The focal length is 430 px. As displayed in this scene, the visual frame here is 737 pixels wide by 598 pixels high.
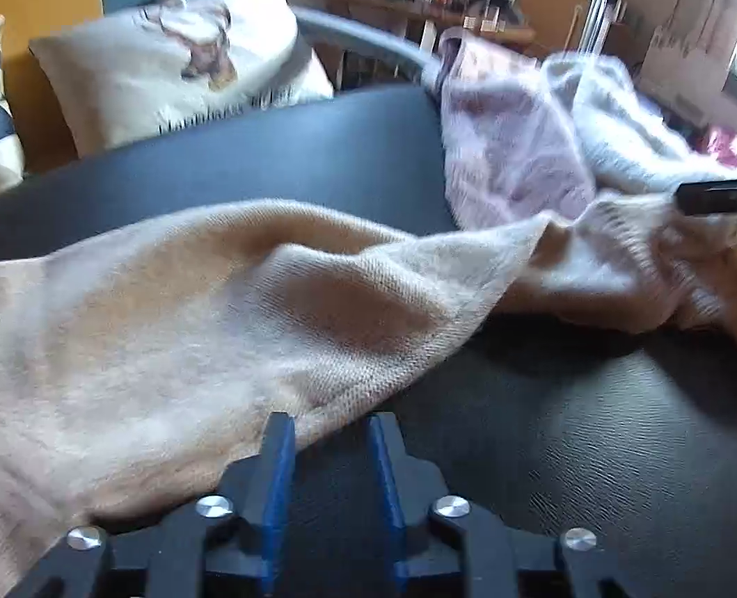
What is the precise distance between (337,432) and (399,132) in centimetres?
28.5

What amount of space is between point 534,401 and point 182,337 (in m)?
0.165

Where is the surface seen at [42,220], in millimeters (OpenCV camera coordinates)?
(-213, -54, 220)

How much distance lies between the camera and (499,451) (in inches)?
6.85

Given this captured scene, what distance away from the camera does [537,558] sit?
0.069 meters

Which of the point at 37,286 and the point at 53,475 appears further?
the point at 37,286

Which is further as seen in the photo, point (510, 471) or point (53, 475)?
point (510, 471)

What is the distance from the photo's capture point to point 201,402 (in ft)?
0.492

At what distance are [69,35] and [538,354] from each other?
75.3 cm

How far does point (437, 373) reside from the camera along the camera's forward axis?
0.197 metres

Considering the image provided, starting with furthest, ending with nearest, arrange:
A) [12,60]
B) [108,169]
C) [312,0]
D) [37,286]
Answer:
[312,0], [12,60], [108,169], [37,286]

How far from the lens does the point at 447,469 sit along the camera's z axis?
16.5 cm

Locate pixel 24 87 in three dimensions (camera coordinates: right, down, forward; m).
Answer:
(-0.552, -0.358, 0.471)

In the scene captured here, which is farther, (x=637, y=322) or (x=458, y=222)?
(x=458, y=222)

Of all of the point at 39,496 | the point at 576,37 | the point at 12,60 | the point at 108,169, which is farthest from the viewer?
the point at 576,37

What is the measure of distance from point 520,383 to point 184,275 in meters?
0.169

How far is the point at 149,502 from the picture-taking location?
0.119m

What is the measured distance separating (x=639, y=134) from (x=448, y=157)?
210 millimetres

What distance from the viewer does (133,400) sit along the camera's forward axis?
5.66 inches

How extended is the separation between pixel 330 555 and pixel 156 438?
0.075m

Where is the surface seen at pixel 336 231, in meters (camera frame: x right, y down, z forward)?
(-0.016, -0.034, 0.214)

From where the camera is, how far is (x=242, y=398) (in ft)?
0.509

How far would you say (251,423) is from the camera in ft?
0.488
